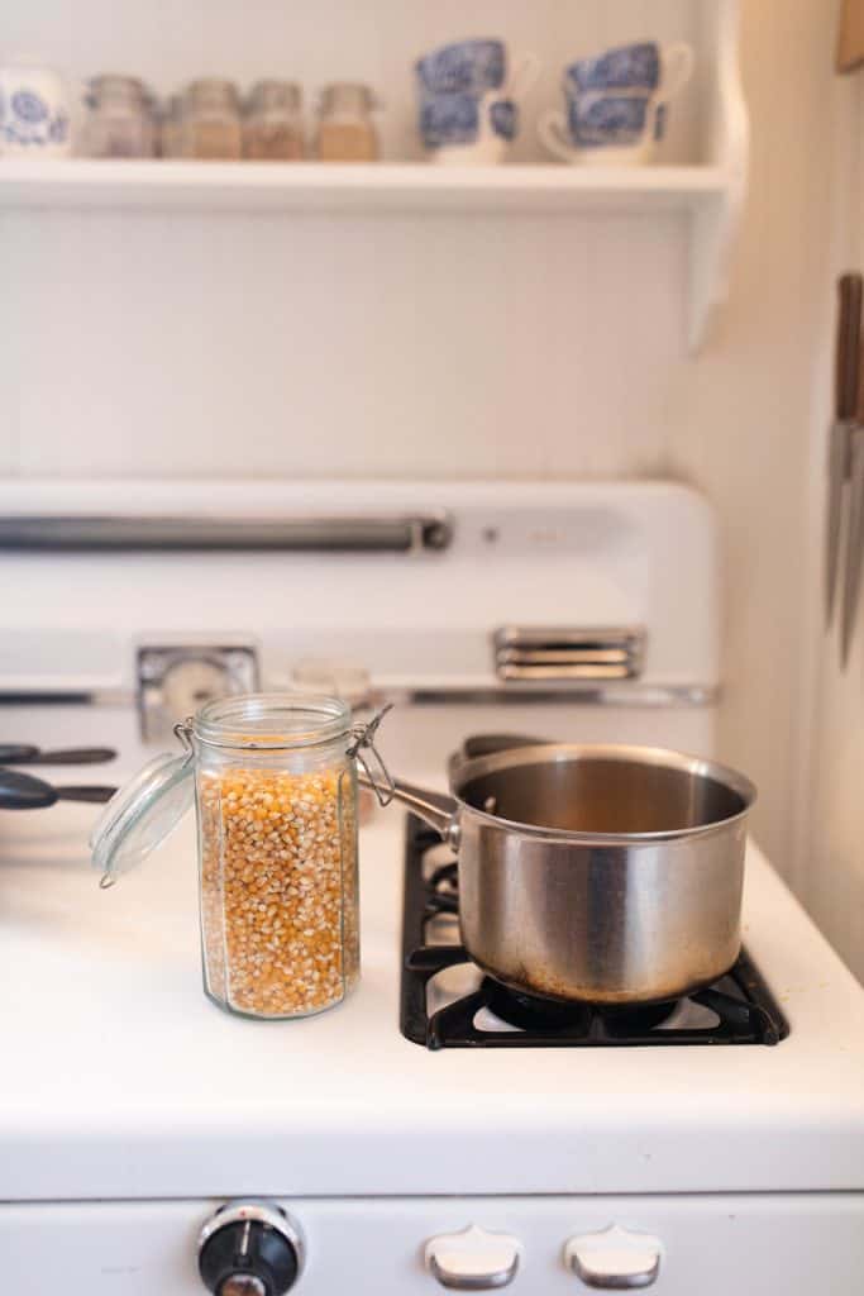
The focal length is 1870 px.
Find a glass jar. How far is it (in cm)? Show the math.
Location: (262, 844)
Edge pixels: (240, 696), (285, 1018)
Span in the image = sqrt((285 - 240)^2 + (1018 - 696)^2) = 325 px
Actual span ≈ 19.9 cm
Depth = focal length * actual span / span in the image = 1870 * 19.9 / 325 = 114.5 cm
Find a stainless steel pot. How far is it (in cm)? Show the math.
Location: (595, 868)
Edge pixels: (397, 799), (740, 900)
Span in the image = sqrt((740 - 397)^2 + (900 - 799)^2) = 358 px
Actual span ≈ 21.7 cm
Depth = focal length * actual span / span in the image = 1870 * 21.7 / 358 = 113.3 cm
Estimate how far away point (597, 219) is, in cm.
159.4
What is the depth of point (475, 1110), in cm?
105.4
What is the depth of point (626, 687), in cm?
162.1
